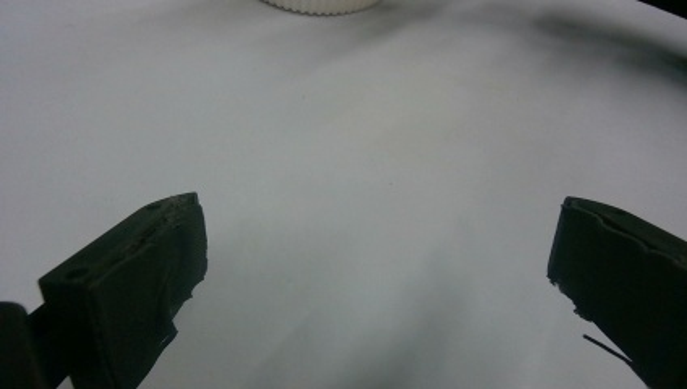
- Please tell me the depth of point x=405, y=119 as seen from the camera. Reply in plain English.
- Point x=405, y=119 lies at roughly 0.227 m from the camera.
- Please tell me the depth of point x=20, y=216 as seen from the camera. Reply in plain English.
- Point x=20, y=216 lies at roughly 0.148 m from the camera.
- Please tell me the depth of point x=439, y=177 as seen from the camera. Reply in plain English.
- Point x=439, y=177 lies at roughly 0.198 m from the camera.
- Please tell me the depth of point x=125, y=151 as seen from the camera. Reply in plain English.
- Point x=125, y=151 lies at roughly 0.179 m from the camera.
- Please tell me the depth of point x=611, y=294 as seen from the camera. Reply in plain English.
- Point x=611, y=294 lies at roughly 0.070 m from the camera.
- Please tell me the depth of point x=354, y=256 as seen from the camera. Reply in plain English.
- Point x=354, y=256 lies at roughly 0.158 m from the camera.
- What's the distance to point x=572, y=59 from the camera position? Reply in plain English.
- Point x=572, y=59 is at a depth of 0.318 m.
